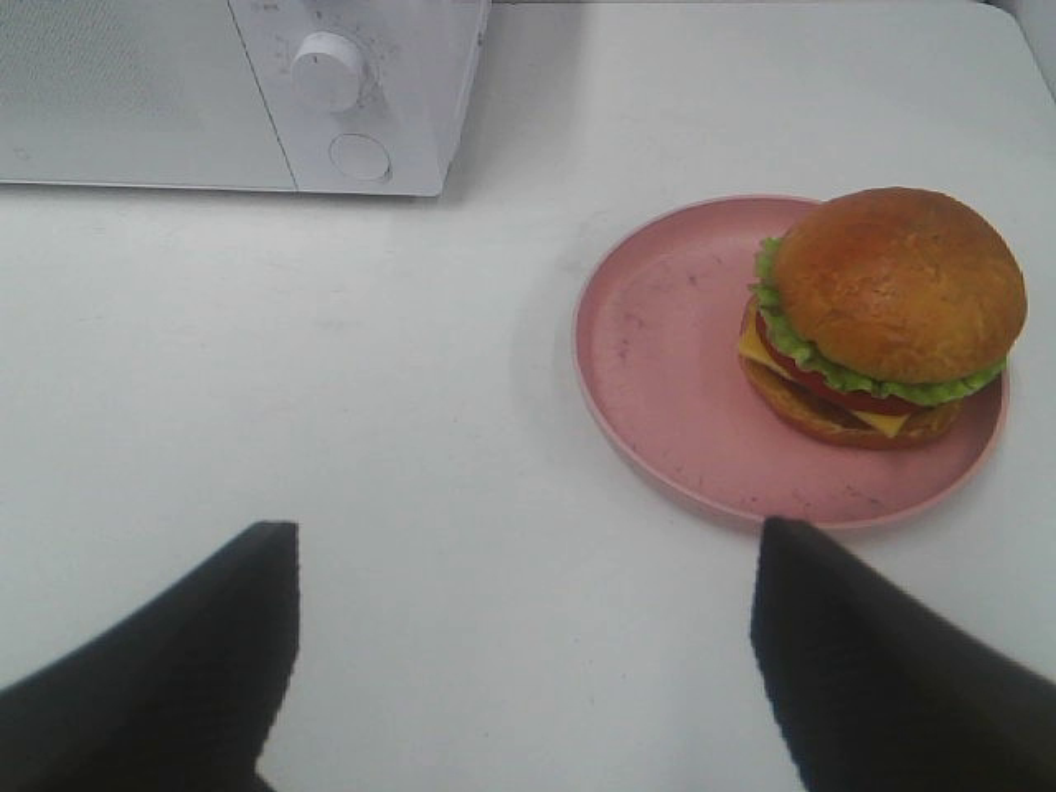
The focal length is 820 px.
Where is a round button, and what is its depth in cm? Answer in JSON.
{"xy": [360, 157], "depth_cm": 49.5}
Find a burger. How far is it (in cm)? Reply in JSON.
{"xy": [885, 312], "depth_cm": 34.4}
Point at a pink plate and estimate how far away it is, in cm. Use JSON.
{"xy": [672, 400], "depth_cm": 42.7}
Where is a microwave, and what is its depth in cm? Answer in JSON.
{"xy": [215, 94], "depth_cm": 47.1}
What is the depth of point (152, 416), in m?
0.444
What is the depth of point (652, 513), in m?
0.393
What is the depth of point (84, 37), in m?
0.450
